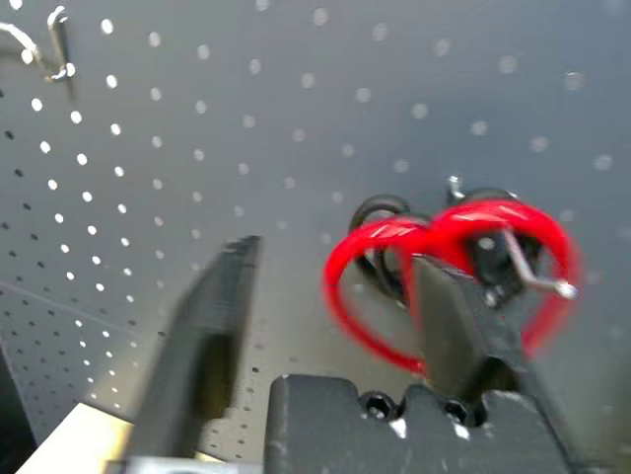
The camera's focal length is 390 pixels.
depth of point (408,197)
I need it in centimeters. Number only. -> 18.1
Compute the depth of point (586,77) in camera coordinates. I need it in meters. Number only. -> 0.138
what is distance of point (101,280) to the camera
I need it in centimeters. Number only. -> 28.4
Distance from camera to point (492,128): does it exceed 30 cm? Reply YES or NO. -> NO
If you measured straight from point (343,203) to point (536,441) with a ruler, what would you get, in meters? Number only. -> 0.138
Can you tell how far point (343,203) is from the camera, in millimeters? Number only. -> 193
